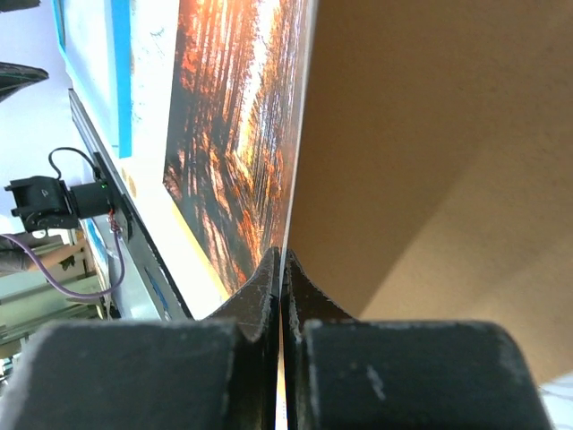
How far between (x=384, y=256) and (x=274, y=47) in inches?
5.22

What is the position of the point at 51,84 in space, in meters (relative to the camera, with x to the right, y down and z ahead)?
(-0.506, -0.285, 0.752)

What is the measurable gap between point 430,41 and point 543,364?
0.128 m

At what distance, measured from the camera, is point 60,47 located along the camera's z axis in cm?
65.3

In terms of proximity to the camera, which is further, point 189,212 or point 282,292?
point 189,212

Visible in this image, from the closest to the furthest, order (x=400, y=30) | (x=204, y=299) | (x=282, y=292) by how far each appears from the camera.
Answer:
(x=282, y=292)
(x=400, y=30)
(x=204, y=299)

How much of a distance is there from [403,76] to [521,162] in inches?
2.21

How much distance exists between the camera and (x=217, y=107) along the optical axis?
0.270 meters

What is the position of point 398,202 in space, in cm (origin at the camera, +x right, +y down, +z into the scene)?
(5.2, -0.6, 16.1)

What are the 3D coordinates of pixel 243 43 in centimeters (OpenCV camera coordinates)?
(-2.7, -11.1, 22.4)

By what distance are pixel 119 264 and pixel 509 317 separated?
0.778m

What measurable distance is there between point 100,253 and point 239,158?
86.3 centimetres

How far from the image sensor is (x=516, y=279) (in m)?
0.129

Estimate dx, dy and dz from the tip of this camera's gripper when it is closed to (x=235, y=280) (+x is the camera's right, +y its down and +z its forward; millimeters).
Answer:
(-44, 42, 174)

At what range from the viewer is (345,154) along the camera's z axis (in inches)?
7.00

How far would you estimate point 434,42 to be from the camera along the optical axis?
130 millimetres

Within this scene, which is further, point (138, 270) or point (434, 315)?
point (138, 270)

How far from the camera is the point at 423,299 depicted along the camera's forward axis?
165 millimetres

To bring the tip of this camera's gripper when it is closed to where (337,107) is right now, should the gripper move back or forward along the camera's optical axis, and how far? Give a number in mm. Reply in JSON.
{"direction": "forward", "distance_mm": 24}

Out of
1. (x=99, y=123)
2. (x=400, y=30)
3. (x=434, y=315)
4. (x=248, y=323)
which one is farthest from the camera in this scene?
(x=99, y=123)

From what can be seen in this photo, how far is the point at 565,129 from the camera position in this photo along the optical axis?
107 mm

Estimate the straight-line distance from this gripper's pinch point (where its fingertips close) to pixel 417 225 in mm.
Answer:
63

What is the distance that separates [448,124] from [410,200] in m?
0.036

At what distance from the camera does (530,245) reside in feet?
0.402

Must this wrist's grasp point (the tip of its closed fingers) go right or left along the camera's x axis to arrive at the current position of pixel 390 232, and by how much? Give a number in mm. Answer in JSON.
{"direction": "right", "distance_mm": 53}

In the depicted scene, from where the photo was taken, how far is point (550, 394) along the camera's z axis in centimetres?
13.1
